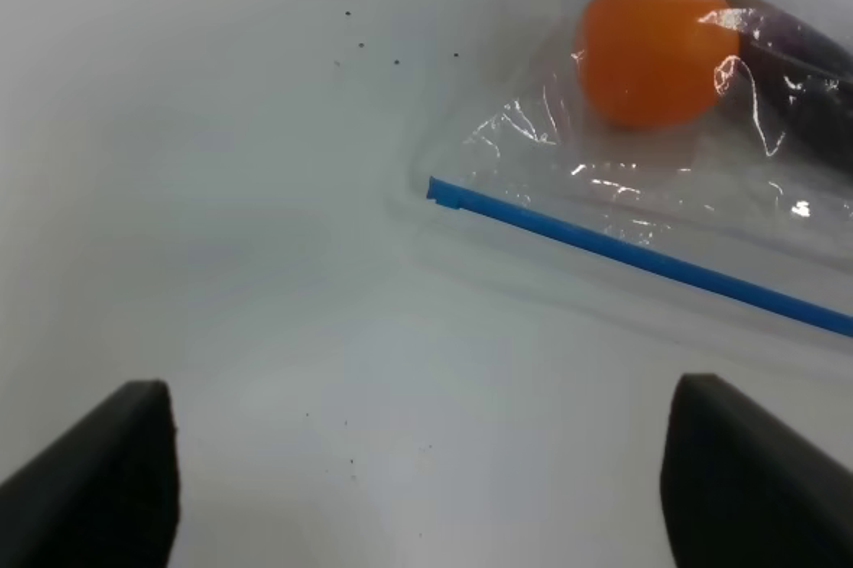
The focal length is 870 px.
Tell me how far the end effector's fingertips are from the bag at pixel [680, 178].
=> Around 32.2 cm
